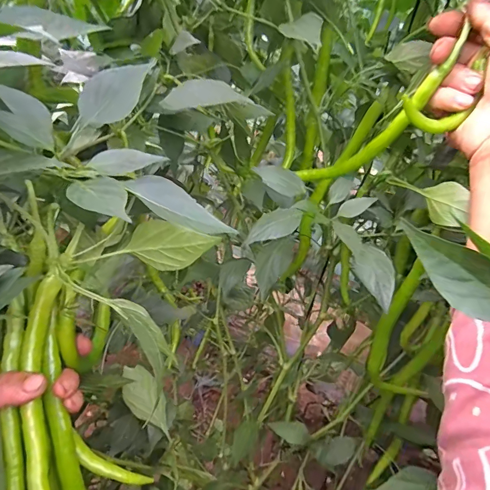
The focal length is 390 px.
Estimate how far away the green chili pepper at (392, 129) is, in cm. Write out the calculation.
Endpoints: (299, 177), (469, 24)
Actual size ≈ 19.6 cm
Apparent size = √((469 − 299)² + (177 − 24)²) = 229 px
Distance from the camera = focal length × actual size / apparent size = 390 × 19.6 / 229 = 33.4 cm
